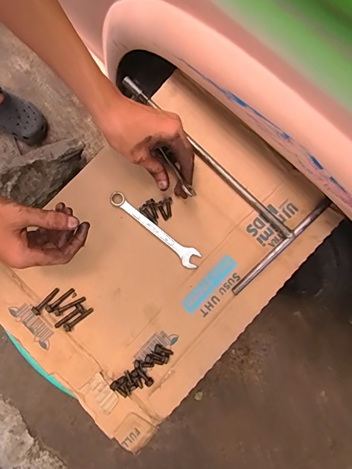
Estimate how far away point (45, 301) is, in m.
0.43
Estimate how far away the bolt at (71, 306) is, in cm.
43.8
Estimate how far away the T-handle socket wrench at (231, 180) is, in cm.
45.3
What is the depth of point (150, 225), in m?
0.45
